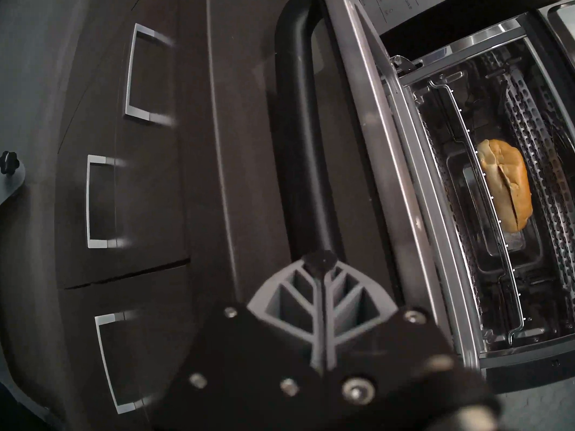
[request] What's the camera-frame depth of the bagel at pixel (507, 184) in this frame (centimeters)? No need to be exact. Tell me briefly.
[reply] Maybe 26 centimeters.
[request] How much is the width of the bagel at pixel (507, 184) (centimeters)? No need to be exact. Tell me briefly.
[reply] Around 4 centimeters, I'd say.
